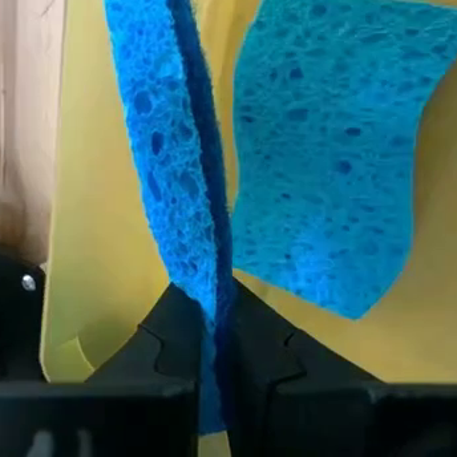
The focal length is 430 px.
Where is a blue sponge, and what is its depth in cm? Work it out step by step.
Pixel: (347, 56)
Edge pixels: (234, 103), (414, 165)
Size in pixels = sqrt((414 - 234)^2 + (165 - 103)^2) = 190 px
Real size ≈ 6.3 cm
Depth = focal length * real size / size in pixels = 430 * 6.3 / 190 = 14.3 cm
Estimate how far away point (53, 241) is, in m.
0.155
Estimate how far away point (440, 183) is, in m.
0.146
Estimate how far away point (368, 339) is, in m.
0.173
